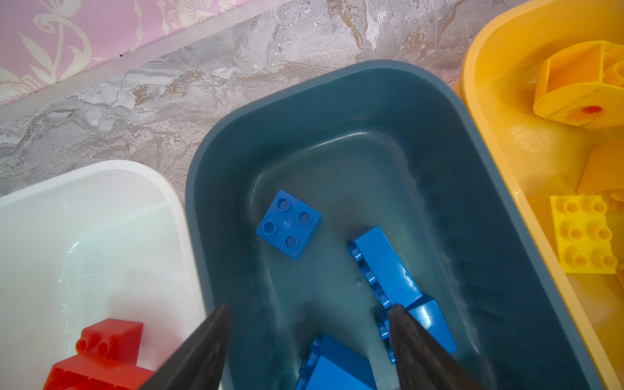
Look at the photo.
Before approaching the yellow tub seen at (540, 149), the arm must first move 185 millimeters to the right and 38 millimeters up.
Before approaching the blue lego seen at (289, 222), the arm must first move 11 millimeters to the left and 9 millimeters up.
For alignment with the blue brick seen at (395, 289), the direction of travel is right.
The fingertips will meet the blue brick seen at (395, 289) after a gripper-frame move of 55 millimeters to the right, 24 millimeters down and 34 millimeters forward.
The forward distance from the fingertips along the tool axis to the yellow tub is 105 millimeters.
